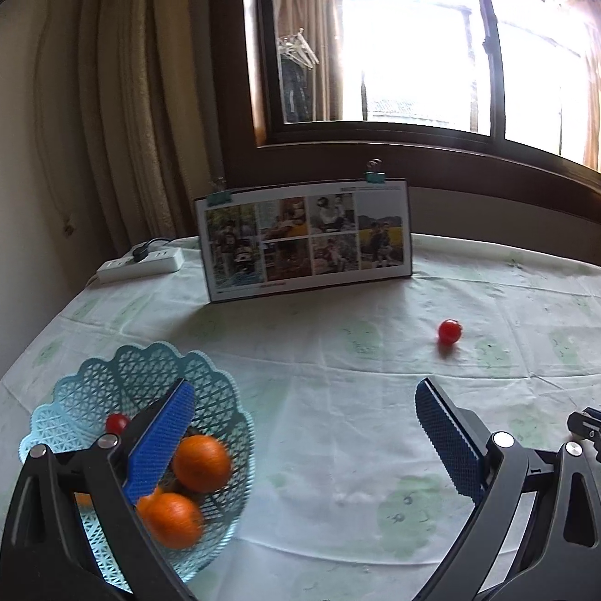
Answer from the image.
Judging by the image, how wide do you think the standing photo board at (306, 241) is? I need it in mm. 139 mm
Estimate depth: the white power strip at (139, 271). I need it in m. 0.462 m
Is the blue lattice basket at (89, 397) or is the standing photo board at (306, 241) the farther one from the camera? the standing photo board
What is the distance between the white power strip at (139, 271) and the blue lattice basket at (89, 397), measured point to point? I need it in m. 0.314 m
